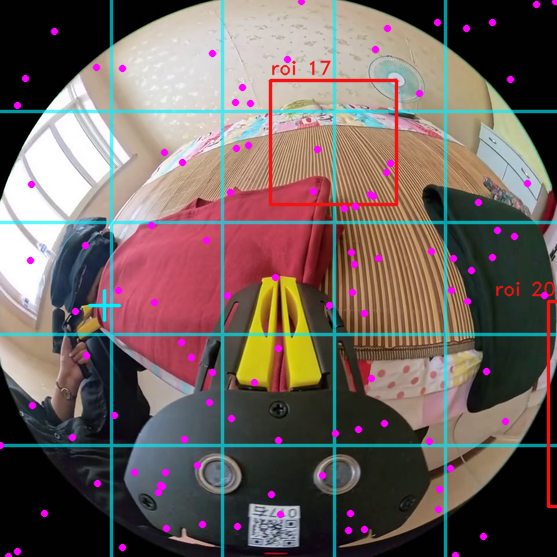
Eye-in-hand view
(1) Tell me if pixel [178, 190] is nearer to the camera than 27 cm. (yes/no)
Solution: no
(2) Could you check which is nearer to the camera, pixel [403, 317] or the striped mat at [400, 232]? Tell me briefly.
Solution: Pixel [403, 317] is closer.
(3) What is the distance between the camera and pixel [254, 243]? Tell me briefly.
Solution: I'd say 25.7 cm.
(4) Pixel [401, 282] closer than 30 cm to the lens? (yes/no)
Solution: yes
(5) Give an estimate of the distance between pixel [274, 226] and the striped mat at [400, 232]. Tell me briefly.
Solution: Just about 22.1 cm.
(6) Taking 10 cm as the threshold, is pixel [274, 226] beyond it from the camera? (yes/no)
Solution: yes
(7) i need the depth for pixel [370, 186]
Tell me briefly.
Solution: Looks like 29.0 cm.
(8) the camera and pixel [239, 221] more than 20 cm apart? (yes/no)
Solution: yes
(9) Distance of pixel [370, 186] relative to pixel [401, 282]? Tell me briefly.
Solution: Around 24.2 cm, point to point.
